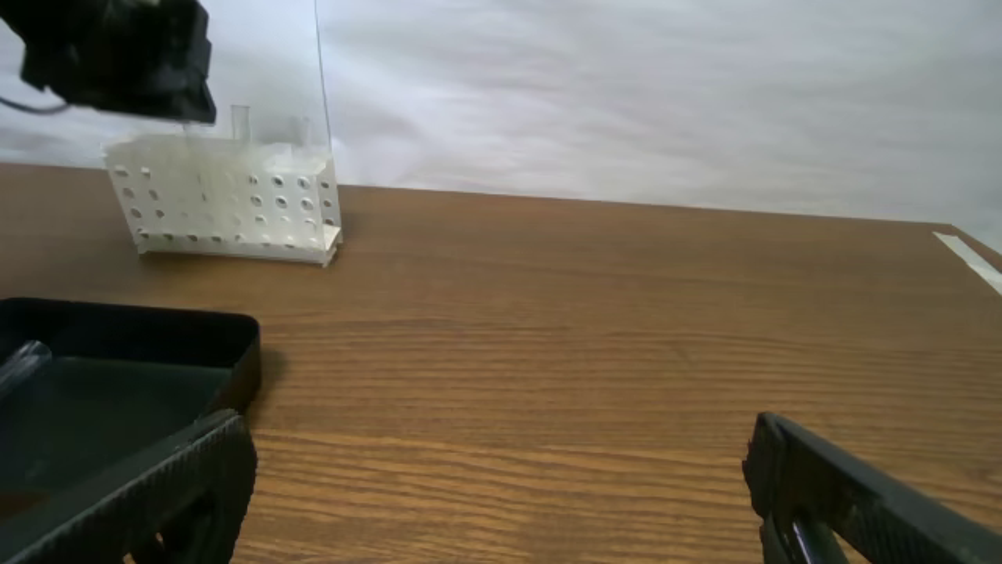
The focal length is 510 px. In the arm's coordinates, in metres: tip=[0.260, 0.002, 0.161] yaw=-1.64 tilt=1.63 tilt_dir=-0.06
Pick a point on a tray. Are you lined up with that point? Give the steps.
Tray: pixel (127, 339)
Spot straight below the gripper: below the image
Offset right in the image ≈ -0.250 m
Offset up in the image ≈ 0.179 m
Image right, in the arm's axes = (cos(yaw), sin(yaw)) = (cos(-1.64), sin(-1.64)) = (-0.069, -0.998)
Image up, in the arm's axes = (-sin(yaw), cos(yaw)) = (0.998, -0.069)
Move = offset right · image right + offset up · image up = -0.250 · (-0.069, -0.998) + 0.179 · (0.998, -0.069) = (0.196, 0.237) m
Target = tip + move = (0.260, 0.002) + (0.196, 0.237) = (0.456, 0.239) m
Length of the move = √(0.196² + 0.237²) = 0.308 m
Lined up (within 0.02 m)? 0.308 ≥ 0.02, so no
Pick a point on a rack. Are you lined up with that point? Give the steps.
Rack: pixel (227, 198)
Spot straight below the gripper: below the image
Offset right in the image ≈ -0.252 m
Offset up in the image ≈ 0.325 m
Image right, in the arm's axes = (cos(yaw), sin(yaw)) = (cos(-1.64), sin(-1.64)) = (-0.069, -0.998)
Image up, in the arm's axes = (-sin(yaw), cos(yaw)) = (0.998, -0.069)
Move = offset right · image right + offset up · image up = -0.252 · (-0.069, -0.998) + 0.325 · (0.998, -0.069) = (0.342, 0.229) m
Target = tip + move = (0.260, 0.002) + (0.342, 0.229) = (0.602, 0.231) m
Length of the move = √(0.342² + 0.229²) = 0.412 m
Lined up (within 0.02 m)? 0.412 ≥ 0.02, so no
